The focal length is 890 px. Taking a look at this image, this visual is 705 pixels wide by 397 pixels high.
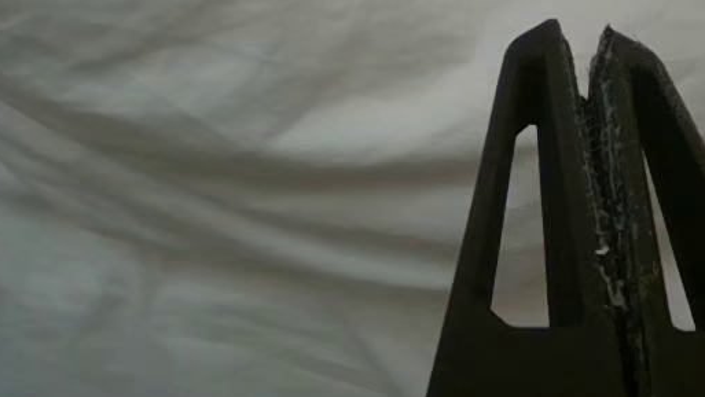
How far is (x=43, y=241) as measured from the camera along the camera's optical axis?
1.330 feet

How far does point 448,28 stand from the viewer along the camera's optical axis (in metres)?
0.238

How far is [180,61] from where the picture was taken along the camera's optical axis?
0.229 metres

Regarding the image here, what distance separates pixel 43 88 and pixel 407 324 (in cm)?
18.3

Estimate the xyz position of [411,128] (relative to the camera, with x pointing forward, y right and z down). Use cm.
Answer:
(24.1, 1.6, -1.9)

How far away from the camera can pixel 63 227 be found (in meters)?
0.398

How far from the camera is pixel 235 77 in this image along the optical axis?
9.15 inches

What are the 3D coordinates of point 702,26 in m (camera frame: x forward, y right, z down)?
(0.234, 0.098, -0.048)

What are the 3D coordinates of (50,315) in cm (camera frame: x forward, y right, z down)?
(43.1, -13.0, 5.0)

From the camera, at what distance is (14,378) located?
47.0 centimetres

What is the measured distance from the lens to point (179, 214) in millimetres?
319

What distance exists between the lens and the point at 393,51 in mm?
237

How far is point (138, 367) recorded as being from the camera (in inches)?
17.27
